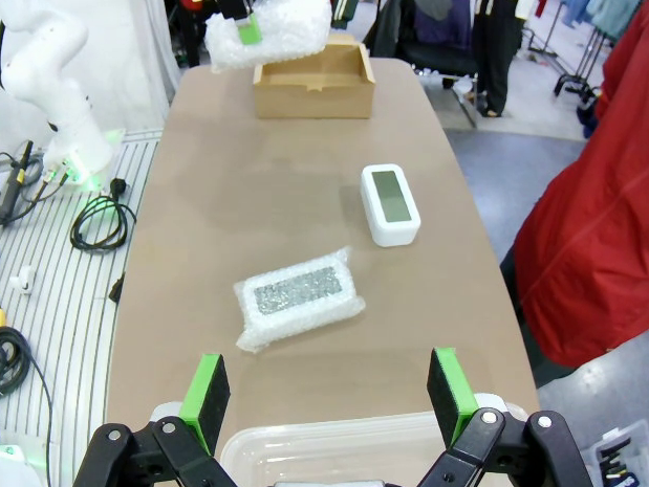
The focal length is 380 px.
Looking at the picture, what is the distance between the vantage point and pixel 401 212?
1.887ft

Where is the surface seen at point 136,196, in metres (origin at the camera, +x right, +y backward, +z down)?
(-0.435, -0.812, -0.112)

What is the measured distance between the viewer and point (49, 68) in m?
0.57

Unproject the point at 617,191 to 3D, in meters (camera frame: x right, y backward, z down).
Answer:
(0.437, -0.449, -0.082)

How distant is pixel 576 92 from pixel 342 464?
3.55m

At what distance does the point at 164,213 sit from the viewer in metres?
0.62

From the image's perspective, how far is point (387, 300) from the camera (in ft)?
1.77

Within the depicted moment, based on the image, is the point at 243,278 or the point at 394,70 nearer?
the point at 243,278

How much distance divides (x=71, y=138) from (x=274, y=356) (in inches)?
28.07

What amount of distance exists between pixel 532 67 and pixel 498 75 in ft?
4.15

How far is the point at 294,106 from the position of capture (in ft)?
2.46

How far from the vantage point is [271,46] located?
399 millimetres

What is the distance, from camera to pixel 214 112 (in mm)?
782

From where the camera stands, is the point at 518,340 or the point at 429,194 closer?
the point at 518,340

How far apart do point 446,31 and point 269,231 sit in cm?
215.8

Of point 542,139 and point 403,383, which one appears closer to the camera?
point 403,383

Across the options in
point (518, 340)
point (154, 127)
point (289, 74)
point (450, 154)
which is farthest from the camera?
point (154, 127)

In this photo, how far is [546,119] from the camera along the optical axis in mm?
2452

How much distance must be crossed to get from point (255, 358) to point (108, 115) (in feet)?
6.40

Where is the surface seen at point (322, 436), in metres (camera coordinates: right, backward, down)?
(-0.002, -0.346, 0.191)

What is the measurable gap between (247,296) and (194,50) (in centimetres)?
208.4

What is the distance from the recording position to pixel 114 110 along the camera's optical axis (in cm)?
180.4

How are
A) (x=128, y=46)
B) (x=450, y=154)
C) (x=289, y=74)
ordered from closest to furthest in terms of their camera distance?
(x=450, y=154), (x=289, y=74), (x=128, y=46)
